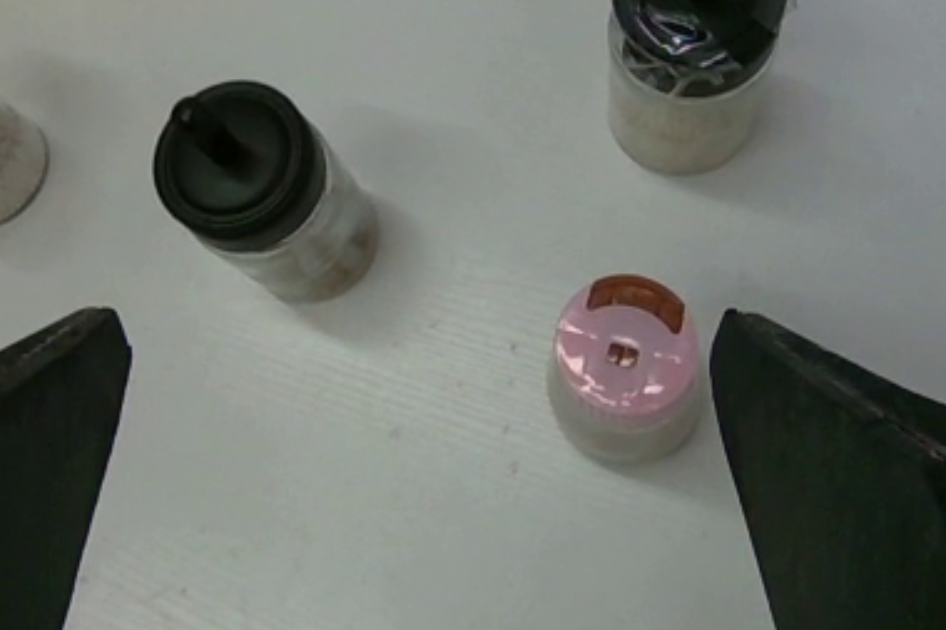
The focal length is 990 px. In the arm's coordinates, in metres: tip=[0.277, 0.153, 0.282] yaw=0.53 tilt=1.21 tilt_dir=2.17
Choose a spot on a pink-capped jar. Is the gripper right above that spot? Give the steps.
Pink-capped jar: pixel (626, 357)
Spot straight below the gripper: (545, 464)
Error right in the picture ≈ 0.034 m
Error up in the picture ≈ 0.025 m
Picture right, in the arm's axes = (cos(yaw), sin(yaw)) = (cos(0.53), sin(0.53)) = (0.863, 0.506)
Picture up, in the arm's axes = (-sin(yaw), cos(yaw)) = (-0.506, 0.863)
Move = error right × picture right + error up × picture up = 0.034 × (0.863, 0.506) + 0.025 × (-0.506, 0.863) = (0.017, 0.039) m
New position = tip + move = (0.277, 0.153) + (0.017, 0.039) = (0.294, 0.192) m
Length of the move = √(0.017² + 0.039²) = 0.043 m
Lined up (within 0.02 m)? 0.043 ≥ 0.02, so no
